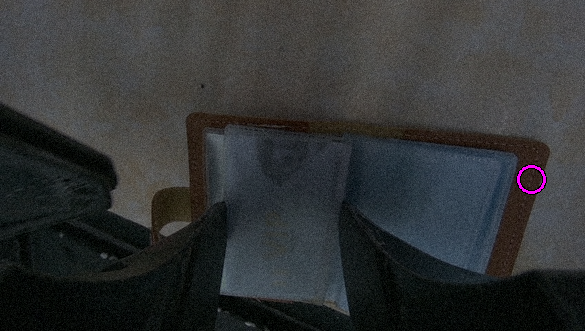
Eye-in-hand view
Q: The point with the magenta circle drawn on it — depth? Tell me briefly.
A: It's 5.0 inches away.
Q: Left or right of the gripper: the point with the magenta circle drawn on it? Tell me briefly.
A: Looks like right.
